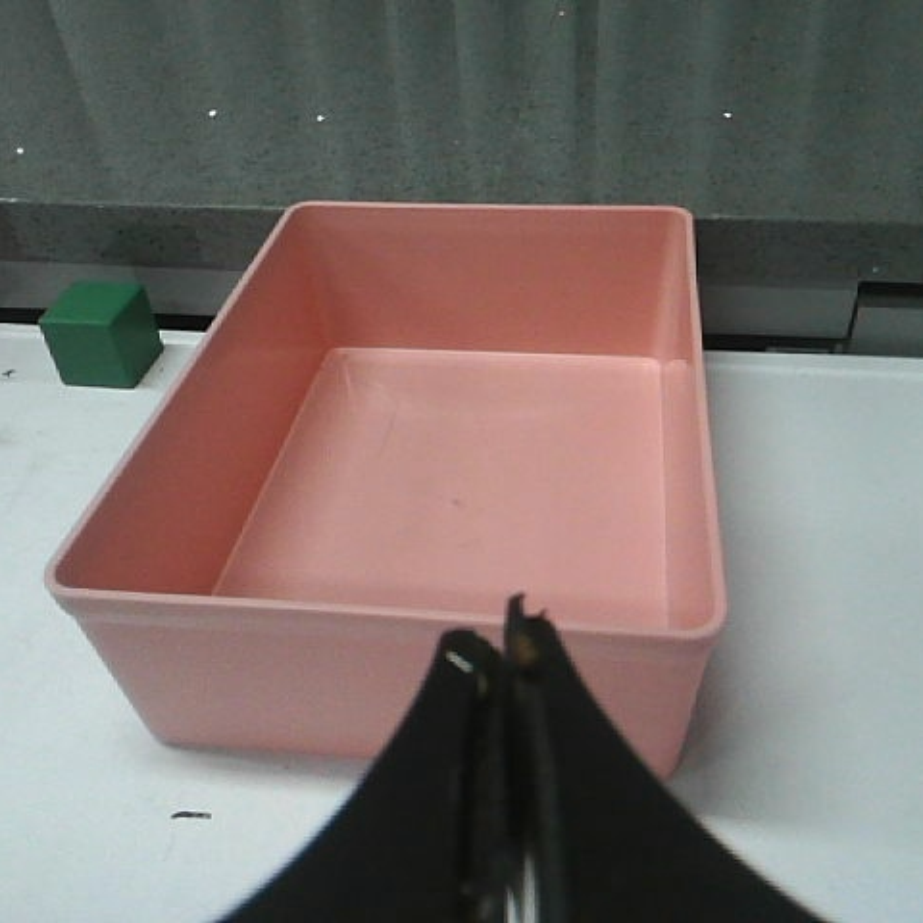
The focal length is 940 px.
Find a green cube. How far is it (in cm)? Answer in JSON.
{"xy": [100, 331], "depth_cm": 58.2}
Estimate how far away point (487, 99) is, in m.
0.729
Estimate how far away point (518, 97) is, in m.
0.730
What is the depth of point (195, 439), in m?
0.444
